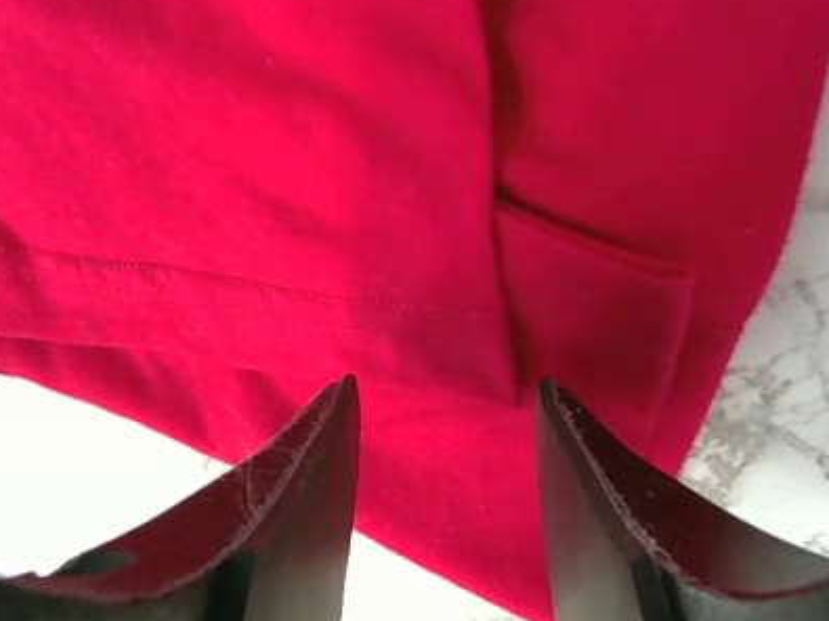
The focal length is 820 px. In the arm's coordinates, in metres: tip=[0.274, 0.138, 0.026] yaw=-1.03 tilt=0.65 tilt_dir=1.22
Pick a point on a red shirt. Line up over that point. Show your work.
Red shirt: at (215, 99)
Going straight down, the gripper lands at: (461, 387)
Gap right in the image ≈ -0.046 m
Gap up in the image ≈ 0.052 m
Image right, in the arm's axes = (cos(yaw), sin(yaw)) = (cos(-1.03), sin(-1.03)) = (0.515, -0.857)
Image up, in the arm's axes = (-sin(yaw), cos(yaw)) = (0.857, 0.515)
Move = gap right · image right + gap up · image up = -0.046 · (0.515, -0.857) + 0.052 · (0.857, 0.515) = (0.021, 0.066) m
Target = tip + move = (0.274, 0.138) + (0.021, 0.066) = (0.295, 0.204) m
Length of the move = √(0.021² + 0.066²) = 0.069 m
Already lined up (within 0.02 m)? 0.069 ≥ 0.02, so no
